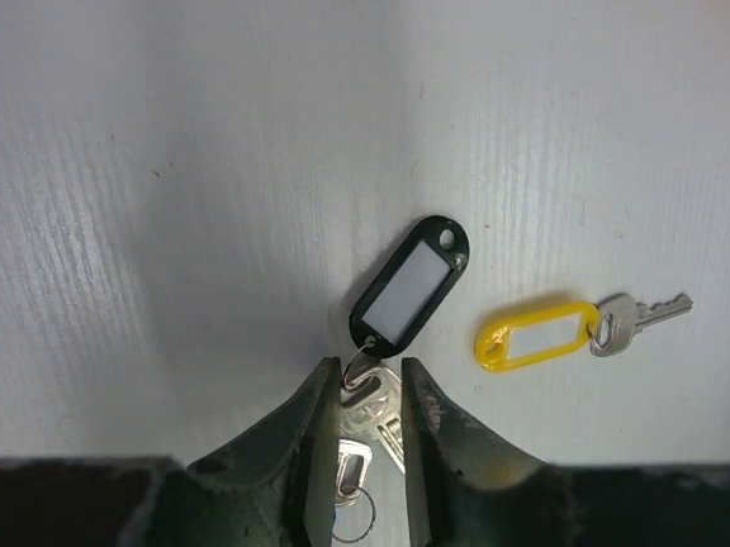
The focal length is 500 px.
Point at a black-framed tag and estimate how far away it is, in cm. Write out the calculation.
Position in the image: (429, 262)
Endpoints: (363, 350), (458, 223)
Span in the image = √((458 - 363)² + (350 - 223)²) = 159 px
True span ≈ 4.7 cm
Depth = focal length · true span / span in the image = 500 · 4.7 / 159 = 14.8 cm
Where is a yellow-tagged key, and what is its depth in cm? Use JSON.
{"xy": [511, 342], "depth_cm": 17.2}
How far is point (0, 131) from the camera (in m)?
0.104
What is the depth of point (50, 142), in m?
0.108
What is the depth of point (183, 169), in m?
0.120
